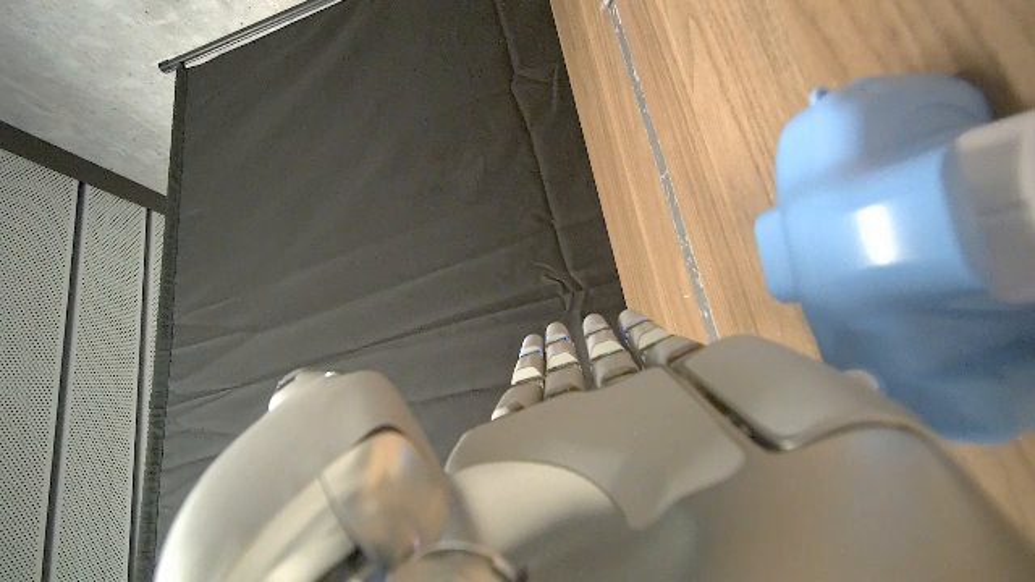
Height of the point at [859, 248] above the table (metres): 0.055
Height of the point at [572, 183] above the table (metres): 0.036
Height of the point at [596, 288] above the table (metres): 0.038
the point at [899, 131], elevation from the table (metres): 0.037
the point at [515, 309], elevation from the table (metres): 0.171
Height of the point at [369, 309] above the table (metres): 0.422
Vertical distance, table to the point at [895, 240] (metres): 0.052
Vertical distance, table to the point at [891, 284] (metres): 0.052
